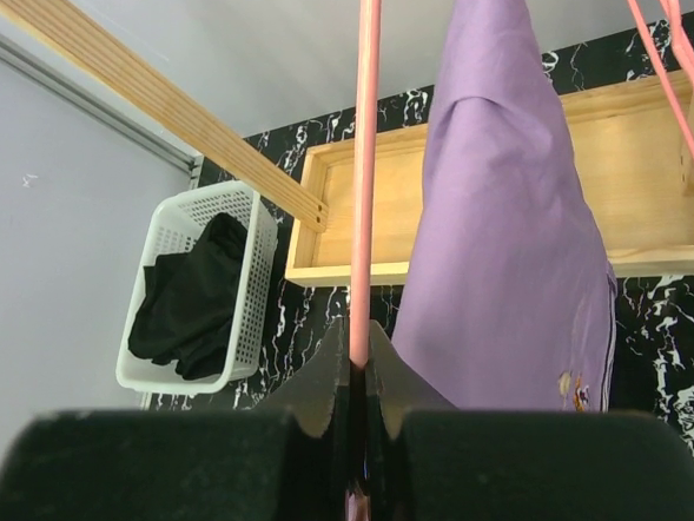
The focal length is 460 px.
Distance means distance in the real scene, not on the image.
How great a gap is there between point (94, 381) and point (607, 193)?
921 mm

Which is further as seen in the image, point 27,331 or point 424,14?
point 27,331

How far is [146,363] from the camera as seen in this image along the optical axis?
0.817m

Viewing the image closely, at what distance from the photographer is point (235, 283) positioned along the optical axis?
0.742 metres

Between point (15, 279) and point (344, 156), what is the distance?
23.29 inches

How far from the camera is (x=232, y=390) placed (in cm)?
78.1

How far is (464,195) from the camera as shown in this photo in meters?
0.179

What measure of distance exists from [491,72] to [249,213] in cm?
70.6

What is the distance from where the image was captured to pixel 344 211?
77.8 cm

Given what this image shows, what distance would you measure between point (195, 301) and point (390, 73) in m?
0.499

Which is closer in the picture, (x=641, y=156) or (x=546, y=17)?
(x=641, y=156)

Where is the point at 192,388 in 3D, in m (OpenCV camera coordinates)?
(-0.227, 0.189, 0.682)

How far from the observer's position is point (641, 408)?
0.480 metres

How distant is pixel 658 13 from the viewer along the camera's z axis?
1.992 ft

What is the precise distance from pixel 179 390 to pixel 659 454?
29.16 inches

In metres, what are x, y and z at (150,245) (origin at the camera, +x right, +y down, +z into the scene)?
(-0.364, -0.027, 0.864)

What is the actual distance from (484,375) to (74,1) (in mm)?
804

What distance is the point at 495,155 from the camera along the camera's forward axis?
0.602 ft

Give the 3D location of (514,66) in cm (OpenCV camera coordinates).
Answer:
(7.0, -8.2, 19.2)

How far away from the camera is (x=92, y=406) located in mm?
873

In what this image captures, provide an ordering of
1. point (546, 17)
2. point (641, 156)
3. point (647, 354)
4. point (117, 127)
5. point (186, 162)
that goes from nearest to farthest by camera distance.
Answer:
point (647, 354)
point (641, 156)
point (546, 17)
point (117, 127)
point (186, 162)

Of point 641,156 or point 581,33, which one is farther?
point 581,33

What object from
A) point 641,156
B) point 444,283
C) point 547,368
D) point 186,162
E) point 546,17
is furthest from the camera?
point 186,162
